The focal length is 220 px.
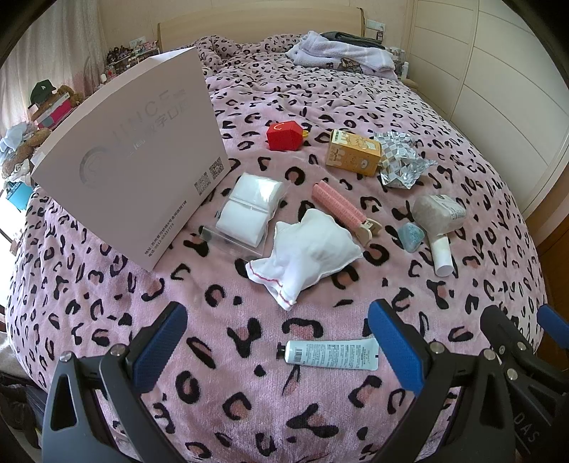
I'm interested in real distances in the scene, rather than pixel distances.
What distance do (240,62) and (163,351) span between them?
1.158m

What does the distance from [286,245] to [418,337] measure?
0.167 metres

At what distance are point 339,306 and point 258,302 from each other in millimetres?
89

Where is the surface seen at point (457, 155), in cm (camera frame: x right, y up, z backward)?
(43.5, 20.4, -37.1)

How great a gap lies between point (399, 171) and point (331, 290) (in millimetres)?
221

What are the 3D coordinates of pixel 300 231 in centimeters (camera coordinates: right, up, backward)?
(2.3, 0.8, -23.5)

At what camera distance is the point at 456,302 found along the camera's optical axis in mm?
217

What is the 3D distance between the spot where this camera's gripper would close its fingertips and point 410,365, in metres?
0.086

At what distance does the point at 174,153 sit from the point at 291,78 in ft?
2.290

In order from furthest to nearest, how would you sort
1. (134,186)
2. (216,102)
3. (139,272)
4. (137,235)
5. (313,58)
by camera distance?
1. (313,58)
2. (216,102)
3. (139,272)
4. (137,235)
5. (134,186)

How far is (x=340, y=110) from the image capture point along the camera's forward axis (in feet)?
1.517

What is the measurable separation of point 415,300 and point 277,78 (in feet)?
2.660

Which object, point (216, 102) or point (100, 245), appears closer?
point (100, 245)

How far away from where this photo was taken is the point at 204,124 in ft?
0.753

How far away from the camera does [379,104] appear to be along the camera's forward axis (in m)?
0.511

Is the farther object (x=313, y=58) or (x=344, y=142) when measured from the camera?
(x=313, y=58)

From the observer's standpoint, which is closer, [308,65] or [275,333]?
[275,333]

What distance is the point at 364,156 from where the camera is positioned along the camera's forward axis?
0.295 meters

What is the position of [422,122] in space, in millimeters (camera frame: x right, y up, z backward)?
(413, 333, -461)

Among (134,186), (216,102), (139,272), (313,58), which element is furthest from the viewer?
(313,58)

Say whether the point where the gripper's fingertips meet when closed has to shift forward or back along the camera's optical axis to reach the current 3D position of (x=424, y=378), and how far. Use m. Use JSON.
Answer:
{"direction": "back", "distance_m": 0.078}

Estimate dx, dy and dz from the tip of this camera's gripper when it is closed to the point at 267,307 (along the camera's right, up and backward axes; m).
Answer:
(-0.012, -0.041, -0.103)

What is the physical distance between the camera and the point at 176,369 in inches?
7.37

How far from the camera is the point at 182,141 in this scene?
0.701 ft

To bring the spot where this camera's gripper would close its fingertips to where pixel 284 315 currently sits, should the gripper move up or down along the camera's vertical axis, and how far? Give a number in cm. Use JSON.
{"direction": "down", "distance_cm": 4.9}

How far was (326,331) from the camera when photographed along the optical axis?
21.9 centimetres

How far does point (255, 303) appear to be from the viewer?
0.236m
